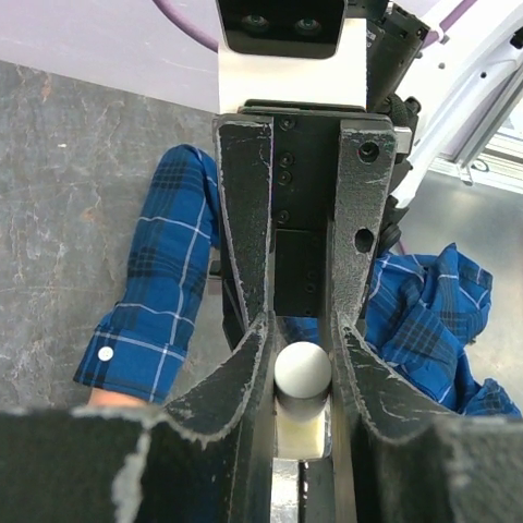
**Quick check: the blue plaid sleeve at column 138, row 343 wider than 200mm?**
No

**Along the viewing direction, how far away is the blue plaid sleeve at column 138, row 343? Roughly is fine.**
About 429mm from the camera.

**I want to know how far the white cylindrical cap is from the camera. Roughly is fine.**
Its depth is about 124mm.

